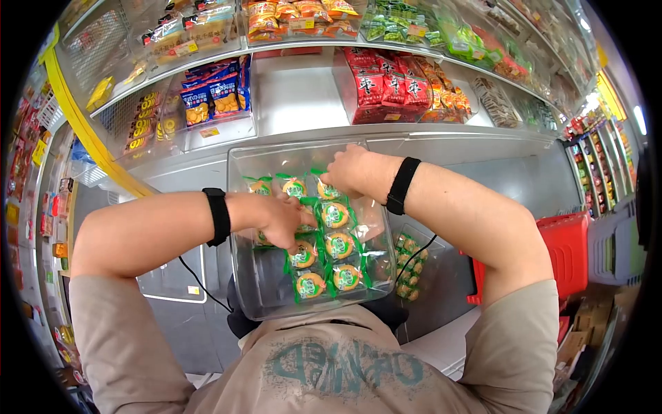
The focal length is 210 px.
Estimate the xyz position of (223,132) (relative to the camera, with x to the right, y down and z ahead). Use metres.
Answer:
(-0.302, -0.186, 0.534)

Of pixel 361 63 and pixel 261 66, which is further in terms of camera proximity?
pixel 261 66

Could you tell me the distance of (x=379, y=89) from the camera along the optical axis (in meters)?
0.496

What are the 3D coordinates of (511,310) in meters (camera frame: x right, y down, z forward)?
(0.171, 0.106, 0.120)

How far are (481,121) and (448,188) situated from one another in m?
0.880

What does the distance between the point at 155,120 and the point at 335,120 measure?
577 millimetres

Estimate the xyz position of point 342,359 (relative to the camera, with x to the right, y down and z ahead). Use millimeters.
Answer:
(19, 232, 239)

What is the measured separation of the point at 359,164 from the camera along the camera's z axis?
272 millimetres

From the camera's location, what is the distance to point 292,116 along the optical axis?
0.596 meters

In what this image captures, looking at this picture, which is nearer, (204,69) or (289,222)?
(289,222)

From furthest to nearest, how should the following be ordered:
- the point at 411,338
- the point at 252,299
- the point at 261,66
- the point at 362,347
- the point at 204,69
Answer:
the point at 411,338
the point at 261,66
the point at 204,69
the point at 252,299
the point at 362,347

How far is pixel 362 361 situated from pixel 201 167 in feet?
1.865

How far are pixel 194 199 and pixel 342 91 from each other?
1.885ft

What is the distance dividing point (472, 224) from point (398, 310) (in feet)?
1.257

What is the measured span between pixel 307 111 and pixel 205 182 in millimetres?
367

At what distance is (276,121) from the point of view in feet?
1.912

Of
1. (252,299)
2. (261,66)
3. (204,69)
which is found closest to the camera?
(252,299)

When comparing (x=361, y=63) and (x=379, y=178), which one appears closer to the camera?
(x=379, y=178)

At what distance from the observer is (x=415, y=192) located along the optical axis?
0.221 metres

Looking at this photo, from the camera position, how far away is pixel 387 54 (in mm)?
559

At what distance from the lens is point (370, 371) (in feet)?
0.610

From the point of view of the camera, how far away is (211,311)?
0.744m

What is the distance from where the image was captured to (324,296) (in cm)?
40.2
